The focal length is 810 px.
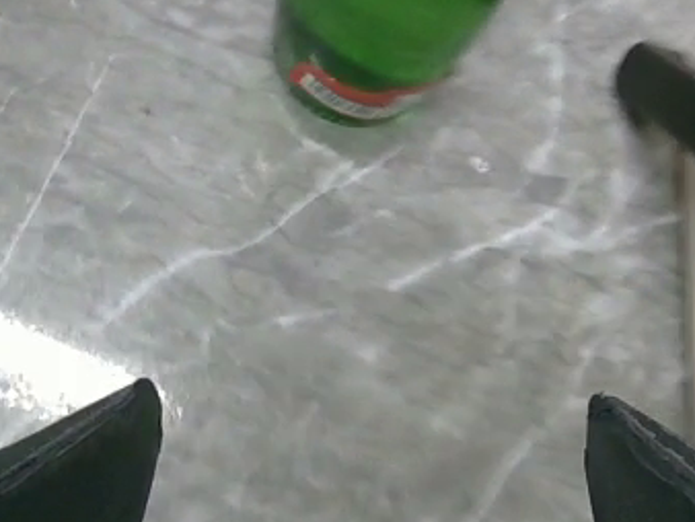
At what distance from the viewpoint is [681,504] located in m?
0.093

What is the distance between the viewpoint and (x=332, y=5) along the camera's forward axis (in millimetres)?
245

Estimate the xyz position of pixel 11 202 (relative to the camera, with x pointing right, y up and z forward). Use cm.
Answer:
(-10.8, 1.8, 26.9)

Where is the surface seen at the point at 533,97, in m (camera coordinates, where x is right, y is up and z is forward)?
(0.079, 0.069, 0.341)

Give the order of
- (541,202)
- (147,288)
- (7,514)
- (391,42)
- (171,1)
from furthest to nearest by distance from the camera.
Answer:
1. (541,202)
2. (171,1)
3. (147,288)
4. (391,42)
5. (7,514)

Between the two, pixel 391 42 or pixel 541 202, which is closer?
pixel 391 42

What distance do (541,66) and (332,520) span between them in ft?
0.683

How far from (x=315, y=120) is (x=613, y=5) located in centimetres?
16.0

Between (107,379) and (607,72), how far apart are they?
0.810 feet

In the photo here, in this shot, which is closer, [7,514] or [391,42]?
[7,514]

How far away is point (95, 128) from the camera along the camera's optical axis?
0.283m

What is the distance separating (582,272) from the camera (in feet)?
1.065

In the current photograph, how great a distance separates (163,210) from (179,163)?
0.019 metres

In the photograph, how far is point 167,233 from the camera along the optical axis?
0.280 metres

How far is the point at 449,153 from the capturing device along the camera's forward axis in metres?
0.321

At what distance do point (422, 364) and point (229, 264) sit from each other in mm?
78

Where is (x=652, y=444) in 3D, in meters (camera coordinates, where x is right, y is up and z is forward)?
(0.043, -0.026, 0.109)

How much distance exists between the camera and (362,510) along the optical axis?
0.273 metres

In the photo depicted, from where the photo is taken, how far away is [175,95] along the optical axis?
29.5 cm

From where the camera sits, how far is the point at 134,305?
0.888 ft

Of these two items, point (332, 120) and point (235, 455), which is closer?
point (235, 455)

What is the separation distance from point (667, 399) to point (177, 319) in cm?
19.8

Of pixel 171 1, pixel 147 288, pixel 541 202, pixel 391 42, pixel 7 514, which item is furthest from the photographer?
pixel 541 202
